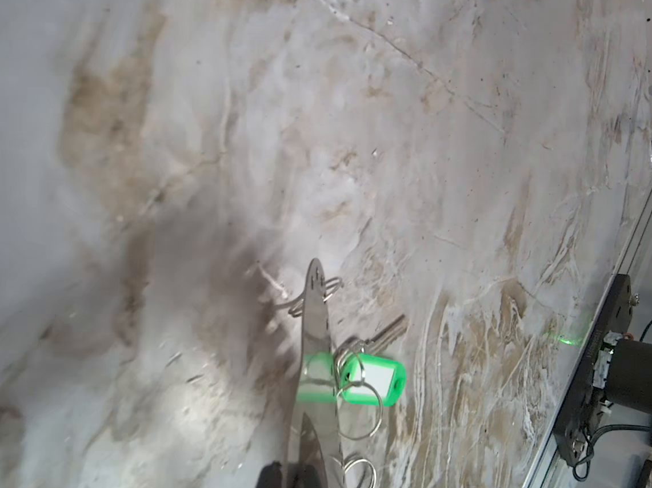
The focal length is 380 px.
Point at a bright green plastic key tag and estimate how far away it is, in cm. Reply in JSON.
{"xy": [379, 372], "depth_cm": 18.6}
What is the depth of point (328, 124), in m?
0.154
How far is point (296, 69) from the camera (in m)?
0.142
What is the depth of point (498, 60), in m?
0.225
